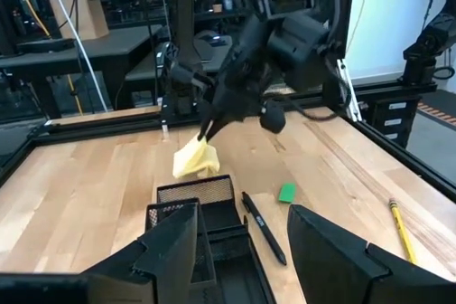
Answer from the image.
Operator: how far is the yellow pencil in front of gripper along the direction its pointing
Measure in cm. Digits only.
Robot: 26.2
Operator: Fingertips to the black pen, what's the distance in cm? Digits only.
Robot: 32.2
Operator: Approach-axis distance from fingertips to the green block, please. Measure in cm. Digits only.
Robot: 31.4
